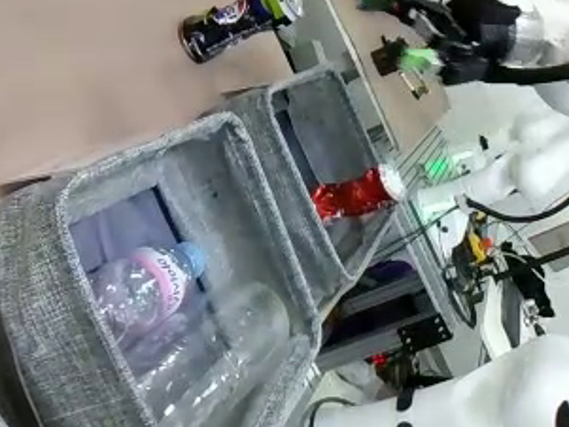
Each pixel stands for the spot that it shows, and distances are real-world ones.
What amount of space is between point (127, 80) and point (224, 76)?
19.5 centimetres

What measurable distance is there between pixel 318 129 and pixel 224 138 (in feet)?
1.233

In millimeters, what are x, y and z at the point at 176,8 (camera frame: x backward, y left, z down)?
(-767, 127, -237)

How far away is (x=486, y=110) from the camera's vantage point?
3.266 m

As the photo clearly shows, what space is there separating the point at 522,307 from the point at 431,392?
5.928 feet

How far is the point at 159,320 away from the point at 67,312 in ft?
0.481

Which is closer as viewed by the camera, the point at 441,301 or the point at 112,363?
the point at 112,363

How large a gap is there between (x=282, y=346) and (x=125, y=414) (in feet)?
0.853

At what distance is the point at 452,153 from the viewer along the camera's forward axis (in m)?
2.801

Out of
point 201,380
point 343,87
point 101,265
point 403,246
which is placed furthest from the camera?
point 403,246

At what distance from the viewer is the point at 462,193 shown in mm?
1955

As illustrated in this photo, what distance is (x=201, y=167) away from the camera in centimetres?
58.9

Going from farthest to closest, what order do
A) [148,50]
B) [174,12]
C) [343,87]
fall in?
[343,87]
[174,12]
[148,50]

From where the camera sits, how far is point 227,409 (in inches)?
20.39

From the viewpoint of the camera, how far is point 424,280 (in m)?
1.924

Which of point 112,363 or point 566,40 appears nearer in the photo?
point 112,363

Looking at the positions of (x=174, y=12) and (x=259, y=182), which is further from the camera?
(x=174, y=12)

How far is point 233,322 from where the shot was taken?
59.8 cm

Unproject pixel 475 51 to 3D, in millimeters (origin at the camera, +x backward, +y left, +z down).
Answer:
(-719, -206, -179)

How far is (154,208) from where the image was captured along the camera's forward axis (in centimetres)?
57.2

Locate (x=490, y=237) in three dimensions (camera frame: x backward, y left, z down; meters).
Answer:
(-2.440, -0.754, 0.083)

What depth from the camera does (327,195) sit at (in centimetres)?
85.3

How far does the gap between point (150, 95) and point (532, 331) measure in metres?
2.322
